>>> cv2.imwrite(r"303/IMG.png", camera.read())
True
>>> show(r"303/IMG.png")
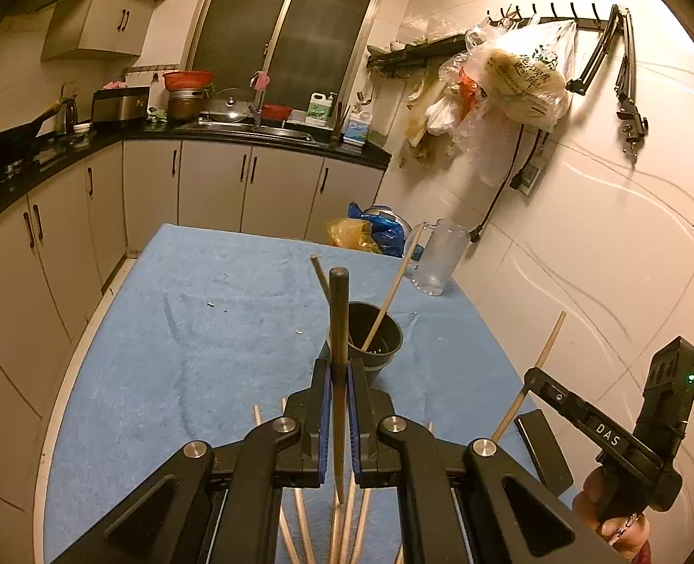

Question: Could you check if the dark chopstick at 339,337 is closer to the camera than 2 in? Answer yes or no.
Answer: no

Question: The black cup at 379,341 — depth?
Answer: I'd estimate 13.5 in.

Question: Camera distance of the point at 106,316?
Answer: The point at 106,316 sits about 11.9 in away.

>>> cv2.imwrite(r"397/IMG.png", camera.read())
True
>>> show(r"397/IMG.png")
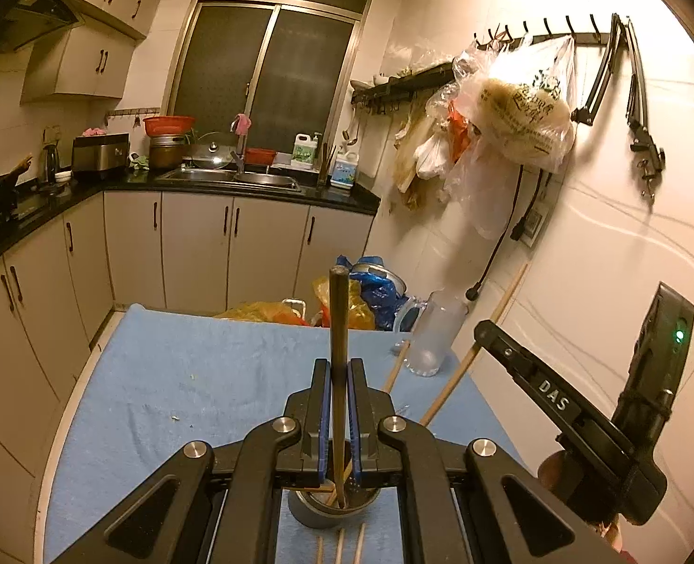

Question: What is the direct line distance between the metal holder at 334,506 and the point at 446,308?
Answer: Roughly 14.6 in.

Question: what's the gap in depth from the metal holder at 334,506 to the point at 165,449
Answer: 2.6 in more distance.

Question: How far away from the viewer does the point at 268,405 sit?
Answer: Its depth is about 15.1 in.

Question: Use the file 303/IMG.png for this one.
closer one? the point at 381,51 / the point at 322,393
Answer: Going with the point at 322,393.

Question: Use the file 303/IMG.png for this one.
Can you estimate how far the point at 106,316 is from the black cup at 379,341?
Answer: Looks like 15.0 in.

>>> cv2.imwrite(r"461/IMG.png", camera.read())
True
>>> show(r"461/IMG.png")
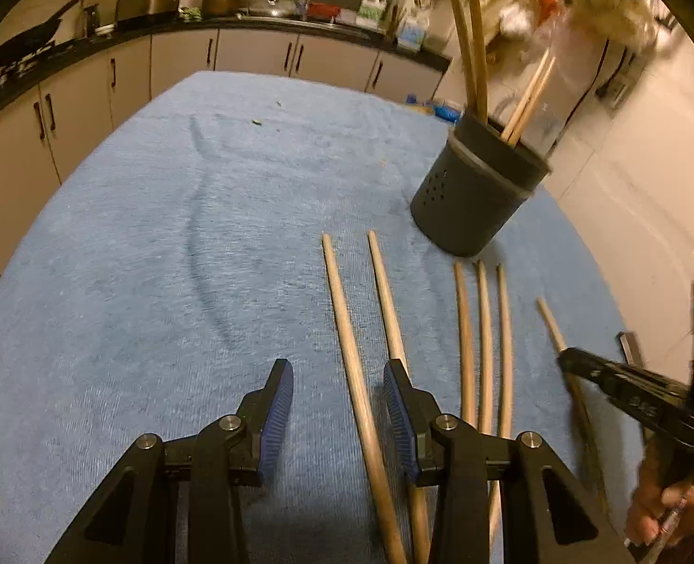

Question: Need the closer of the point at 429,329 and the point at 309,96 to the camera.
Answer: Closer: the point at 429,329

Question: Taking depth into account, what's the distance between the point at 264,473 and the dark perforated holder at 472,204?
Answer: ~7.7 in

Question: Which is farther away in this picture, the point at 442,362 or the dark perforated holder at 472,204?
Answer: The dark perforated holder at 472,204 is further.

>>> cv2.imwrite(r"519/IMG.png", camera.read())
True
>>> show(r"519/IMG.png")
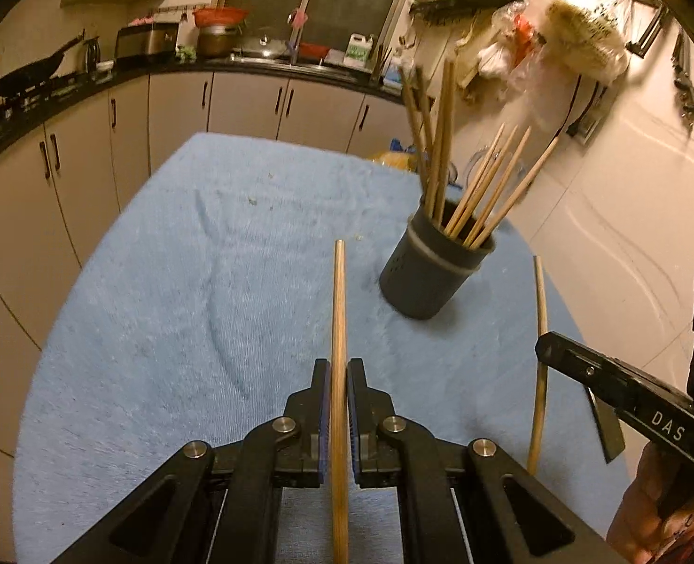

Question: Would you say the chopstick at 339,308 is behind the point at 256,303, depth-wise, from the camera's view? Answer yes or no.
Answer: no

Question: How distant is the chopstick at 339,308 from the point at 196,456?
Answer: Just about 3.8 in.

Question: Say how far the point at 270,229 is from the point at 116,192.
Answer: Close to 47.5 in.

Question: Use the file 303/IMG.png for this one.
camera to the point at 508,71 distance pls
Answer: That's 17.2 in.

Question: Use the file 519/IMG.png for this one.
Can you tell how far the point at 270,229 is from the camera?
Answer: I'd say 12.3 in.

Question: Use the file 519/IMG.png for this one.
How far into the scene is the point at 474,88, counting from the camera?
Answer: About 32.3 in from the camera.

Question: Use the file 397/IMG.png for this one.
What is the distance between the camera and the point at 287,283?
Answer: Roughly 59.9 in.

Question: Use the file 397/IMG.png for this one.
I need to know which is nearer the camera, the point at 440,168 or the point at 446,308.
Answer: That's the point at 446,308.

